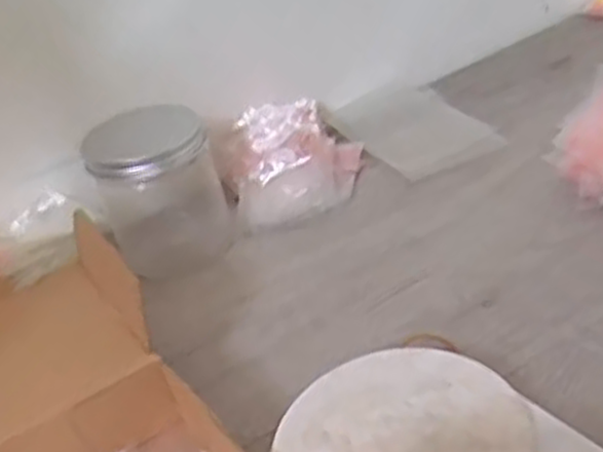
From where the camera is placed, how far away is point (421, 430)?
0.42 m

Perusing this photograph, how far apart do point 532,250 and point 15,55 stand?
413mm

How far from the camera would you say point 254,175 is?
27.29 inches

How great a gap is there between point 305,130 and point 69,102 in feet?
0.62

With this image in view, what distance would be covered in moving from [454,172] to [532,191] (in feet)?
0.25

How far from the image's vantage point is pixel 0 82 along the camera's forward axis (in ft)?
2.12

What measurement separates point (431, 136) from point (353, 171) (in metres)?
0.08

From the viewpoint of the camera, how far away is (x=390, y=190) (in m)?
0.69

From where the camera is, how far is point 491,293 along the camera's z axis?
55.6 centimetres

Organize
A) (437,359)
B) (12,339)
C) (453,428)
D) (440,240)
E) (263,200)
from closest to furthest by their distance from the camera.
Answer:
(453,428) < (437,359) < (12,339) < (440,240) < (263,200)

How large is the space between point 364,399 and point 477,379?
0.212ft

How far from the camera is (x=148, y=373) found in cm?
48.8

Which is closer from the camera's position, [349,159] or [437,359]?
[437,359]

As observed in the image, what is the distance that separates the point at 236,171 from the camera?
2.313 feet

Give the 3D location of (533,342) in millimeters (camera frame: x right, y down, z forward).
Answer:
(149, 75, 508)

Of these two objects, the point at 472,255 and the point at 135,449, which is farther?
the point at 472,255

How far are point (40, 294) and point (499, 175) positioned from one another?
1.186 feet

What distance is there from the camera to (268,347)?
562 mm

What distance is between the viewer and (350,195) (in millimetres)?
692

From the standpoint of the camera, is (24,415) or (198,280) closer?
(24,415)

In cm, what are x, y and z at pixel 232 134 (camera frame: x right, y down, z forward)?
(-6.0, -8.1, 73.3)

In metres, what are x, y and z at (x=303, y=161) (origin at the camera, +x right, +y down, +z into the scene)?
(0.003, -0.053, 0.683)

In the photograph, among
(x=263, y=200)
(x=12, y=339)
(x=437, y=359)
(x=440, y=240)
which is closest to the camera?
(x=437, y=359)
